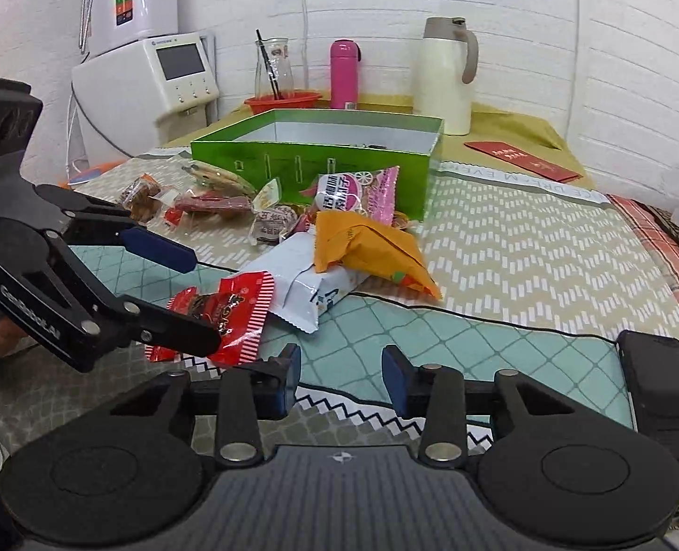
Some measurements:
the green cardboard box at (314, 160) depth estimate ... 33.4 cm.
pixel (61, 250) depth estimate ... 12.5 cm.
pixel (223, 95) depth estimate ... 90.6 cm.
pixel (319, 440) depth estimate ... 15.9 cm.
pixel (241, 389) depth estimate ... 8.2 cm.
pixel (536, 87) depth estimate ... 63.4 cm.
